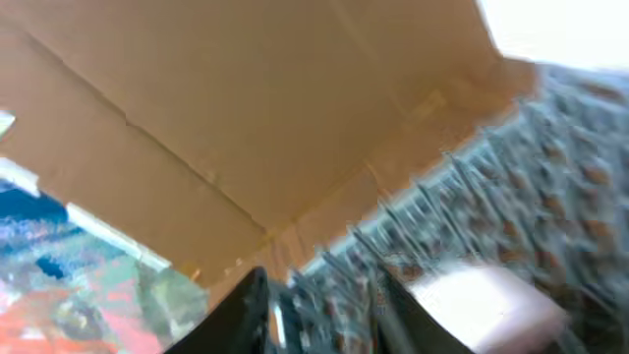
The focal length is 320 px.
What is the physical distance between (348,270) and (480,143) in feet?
0.898

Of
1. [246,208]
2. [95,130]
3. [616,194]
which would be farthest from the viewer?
[246,208]

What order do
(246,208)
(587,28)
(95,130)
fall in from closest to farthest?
(587,28) → (95,130) → (246,208)

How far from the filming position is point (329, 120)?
2.056 ft

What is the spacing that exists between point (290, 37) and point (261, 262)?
0.446 meters

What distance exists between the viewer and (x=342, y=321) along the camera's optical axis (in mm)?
447

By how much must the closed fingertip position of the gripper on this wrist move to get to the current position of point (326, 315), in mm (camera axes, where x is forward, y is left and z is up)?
(374, -23, -171)

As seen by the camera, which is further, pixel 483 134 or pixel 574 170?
pixel 483 134

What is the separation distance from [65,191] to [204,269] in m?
0.318

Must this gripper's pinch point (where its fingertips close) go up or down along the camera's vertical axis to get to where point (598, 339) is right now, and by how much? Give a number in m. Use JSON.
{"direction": "down", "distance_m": 0.108}

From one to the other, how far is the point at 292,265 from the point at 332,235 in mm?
98

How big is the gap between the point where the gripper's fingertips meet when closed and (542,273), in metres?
0.344

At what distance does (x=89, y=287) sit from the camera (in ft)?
2.258

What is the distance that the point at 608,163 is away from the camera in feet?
1.141

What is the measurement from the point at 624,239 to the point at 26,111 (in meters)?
0.799

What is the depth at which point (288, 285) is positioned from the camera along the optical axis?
522mm

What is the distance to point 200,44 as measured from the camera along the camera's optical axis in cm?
51.9

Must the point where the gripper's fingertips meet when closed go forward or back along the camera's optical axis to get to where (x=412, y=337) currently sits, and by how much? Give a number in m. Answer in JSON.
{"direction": "back", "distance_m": 0.038}

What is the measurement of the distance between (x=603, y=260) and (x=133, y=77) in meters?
0.659

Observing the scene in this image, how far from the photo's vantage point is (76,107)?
520mm

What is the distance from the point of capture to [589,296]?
0.297m

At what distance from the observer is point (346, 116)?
0.631 metres

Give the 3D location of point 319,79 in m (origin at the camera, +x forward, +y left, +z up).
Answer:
(0.587, -0.015, 0.177)

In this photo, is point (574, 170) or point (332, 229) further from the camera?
point (332, 229)

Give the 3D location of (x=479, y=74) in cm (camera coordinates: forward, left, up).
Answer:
(63.8, -33.8, 20.4)

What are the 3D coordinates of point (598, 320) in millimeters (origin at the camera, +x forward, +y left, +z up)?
(283, -256, -129)
